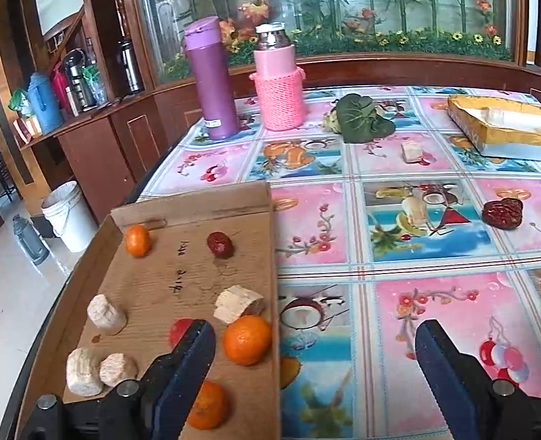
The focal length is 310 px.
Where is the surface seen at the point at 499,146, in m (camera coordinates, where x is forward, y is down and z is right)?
(0.342, -0.110, 0.314)

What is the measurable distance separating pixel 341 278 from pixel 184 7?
4.877 feet

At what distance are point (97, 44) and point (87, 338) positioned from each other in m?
1.574

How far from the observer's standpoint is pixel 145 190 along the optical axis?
447 millimetres

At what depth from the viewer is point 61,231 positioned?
1.645 meters

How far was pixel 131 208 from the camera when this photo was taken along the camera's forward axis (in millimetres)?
349

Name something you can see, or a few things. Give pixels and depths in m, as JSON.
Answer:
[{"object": "yellow box", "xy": [536, 146], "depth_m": 0.319}]

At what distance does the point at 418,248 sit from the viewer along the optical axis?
0.260 metres

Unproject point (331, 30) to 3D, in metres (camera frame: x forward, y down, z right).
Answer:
(1.201, -0.858, 0.244)

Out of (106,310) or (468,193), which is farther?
(468,193)

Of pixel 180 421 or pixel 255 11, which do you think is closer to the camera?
pixel 180 421

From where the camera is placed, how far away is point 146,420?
0.064 m

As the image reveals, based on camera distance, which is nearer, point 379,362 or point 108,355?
point 379,362

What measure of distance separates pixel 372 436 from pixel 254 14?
4.717 ft

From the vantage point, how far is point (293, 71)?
0.477 metres

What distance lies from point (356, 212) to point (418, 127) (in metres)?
0.265

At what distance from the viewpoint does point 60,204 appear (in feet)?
5.128

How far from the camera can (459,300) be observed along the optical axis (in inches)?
8.14
